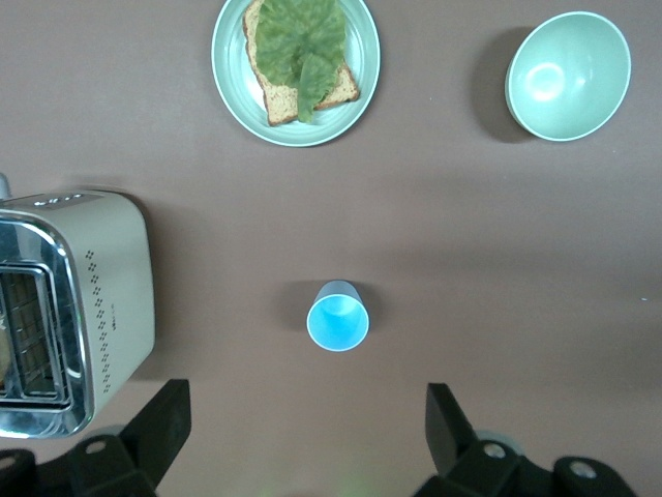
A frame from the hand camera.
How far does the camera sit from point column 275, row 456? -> 65.3 cm.
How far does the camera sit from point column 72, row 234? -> 39.5 cm.
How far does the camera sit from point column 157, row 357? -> 60.7 cm.
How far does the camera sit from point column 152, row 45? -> 49.2 cm.
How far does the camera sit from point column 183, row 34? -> 48.8 cm.
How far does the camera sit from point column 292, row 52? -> 46.8 cm.
